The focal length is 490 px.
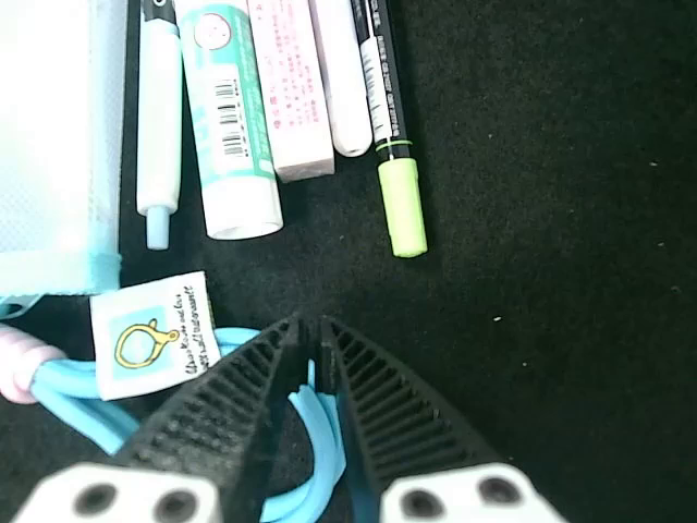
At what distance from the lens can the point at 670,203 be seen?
135mm

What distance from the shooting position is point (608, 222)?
0.444 feet

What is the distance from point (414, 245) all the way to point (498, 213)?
26 millimetres

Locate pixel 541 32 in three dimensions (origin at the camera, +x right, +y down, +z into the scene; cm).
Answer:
(5.6, -6.3, 13.9)

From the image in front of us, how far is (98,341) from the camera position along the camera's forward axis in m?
0.130

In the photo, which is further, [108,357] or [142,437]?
[108,357]

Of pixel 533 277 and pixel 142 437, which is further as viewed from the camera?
pixel 533 277

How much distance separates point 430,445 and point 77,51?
148 mm

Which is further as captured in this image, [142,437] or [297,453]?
[297,453]

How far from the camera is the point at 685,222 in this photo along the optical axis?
0.439 ft

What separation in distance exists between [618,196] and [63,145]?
157mm

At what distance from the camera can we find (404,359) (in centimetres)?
13.8

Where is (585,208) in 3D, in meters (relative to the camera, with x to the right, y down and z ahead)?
(0.067, -0.013, 0.136)

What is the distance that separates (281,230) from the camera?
0.468 feet

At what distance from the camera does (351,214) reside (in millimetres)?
141

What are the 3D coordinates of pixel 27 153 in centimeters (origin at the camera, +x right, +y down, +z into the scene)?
(-9.2, -3.0, 14.5)

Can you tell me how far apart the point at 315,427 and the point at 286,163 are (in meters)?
0.069

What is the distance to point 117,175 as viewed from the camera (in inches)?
5.62

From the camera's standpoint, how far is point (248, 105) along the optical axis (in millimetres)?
131

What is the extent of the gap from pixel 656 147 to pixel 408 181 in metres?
0.068
